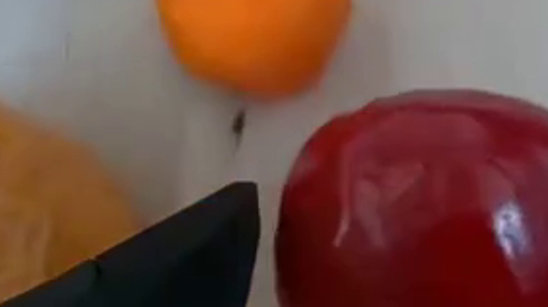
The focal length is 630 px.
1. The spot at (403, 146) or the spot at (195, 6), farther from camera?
the spot at (195, 6)
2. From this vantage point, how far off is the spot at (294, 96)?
14.8 centimeters
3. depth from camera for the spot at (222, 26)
12.1 centimeters
